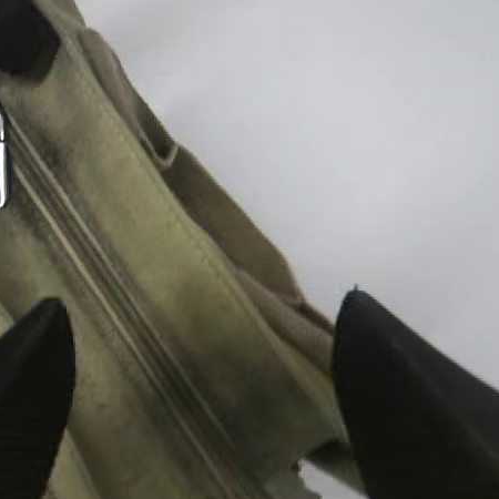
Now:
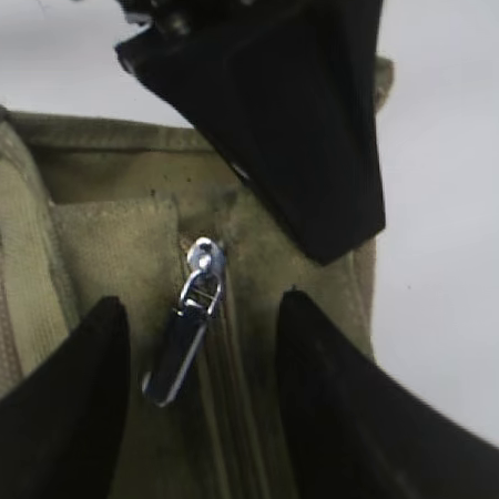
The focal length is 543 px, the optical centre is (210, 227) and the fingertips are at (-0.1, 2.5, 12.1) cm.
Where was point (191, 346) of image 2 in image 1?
out of view
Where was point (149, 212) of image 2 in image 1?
out of view
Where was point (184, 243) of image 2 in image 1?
out of view
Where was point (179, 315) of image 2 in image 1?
out of view
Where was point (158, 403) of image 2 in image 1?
out of view
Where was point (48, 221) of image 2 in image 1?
out of view
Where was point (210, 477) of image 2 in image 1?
[49, 235]
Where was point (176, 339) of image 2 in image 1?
out of view
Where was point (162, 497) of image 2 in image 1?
[22, 259]
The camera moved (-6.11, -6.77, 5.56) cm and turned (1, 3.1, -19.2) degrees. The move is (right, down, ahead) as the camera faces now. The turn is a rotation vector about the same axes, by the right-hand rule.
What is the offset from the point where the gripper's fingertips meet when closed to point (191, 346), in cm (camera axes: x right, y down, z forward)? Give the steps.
Match in image 1: out of view, so can't triangulate
Depth by eye ≈ 12.0 cm
Right of the camera = (x - centre x) × depth / focal length = (191 - 210) × 12.0 / 543 = -0.4 cm
Down from the camera = (y - centre y) × depth / focal length = (346 - 227) × 12.0 / 543 = 2.6 cm
Offset = (right, down, depth) - fingertips = (-0.4, 2.6, 12.0) - (-0.1, 2.5, 12.1) = (-0.3, 0.1, -0.1) cm
Between the fingers? yes
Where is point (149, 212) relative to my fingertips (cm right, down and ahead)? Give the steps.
Match in image 1: out of view, so can't triangulate
Depth by eye ≈ 12.0 cm
Right of the camera = (x - centre x) × depth / focal length = (149 - 210) × 12.0 / 543 = -1.3 cm
Down from the camera = (y - centre y) × depth / focal length = (212 - 227) × 12.0 / 543 = -0.3 cm
Offset = (right, down, depth) - fingertips = (-1.3, -0.3, 12.0) - (-0.1, 2.5, 12.1) = (-1.2, -2.8, -0.1) cm
Between the fingers? no
